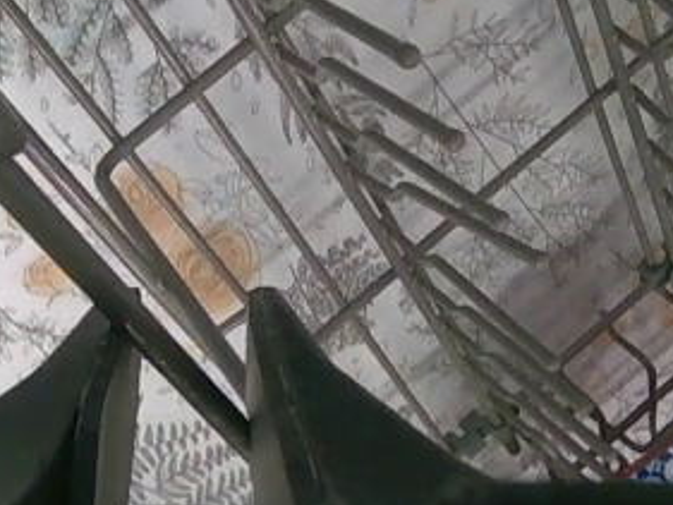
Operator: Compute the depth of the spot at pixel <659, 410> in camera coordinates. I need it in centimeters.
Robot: 53.3 cm
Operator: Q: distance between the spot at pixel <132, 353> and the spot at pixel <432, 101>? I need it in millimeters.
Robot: 258 mm
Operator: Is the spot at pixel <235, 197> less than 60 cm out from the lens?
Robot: Yes
